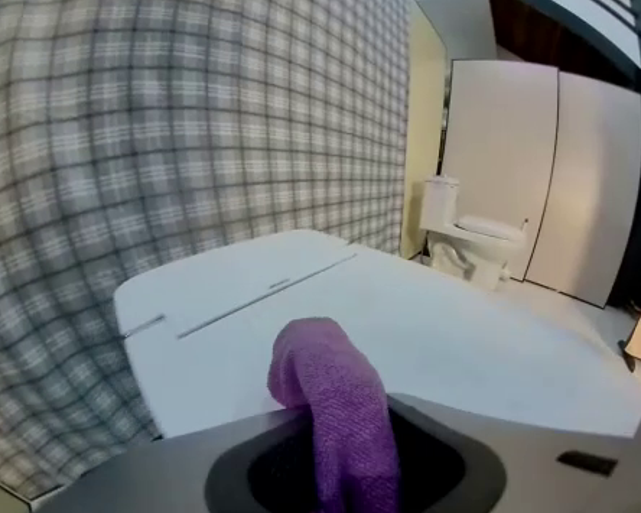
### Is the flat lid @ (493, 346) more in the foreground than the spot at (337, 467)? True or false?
false

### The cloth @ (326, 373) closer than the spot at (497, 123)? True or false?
true

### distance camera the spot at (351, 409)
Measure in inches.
2.9 in

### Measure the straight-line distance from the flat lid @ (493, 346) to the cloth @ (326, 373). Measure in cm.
20.4 cm

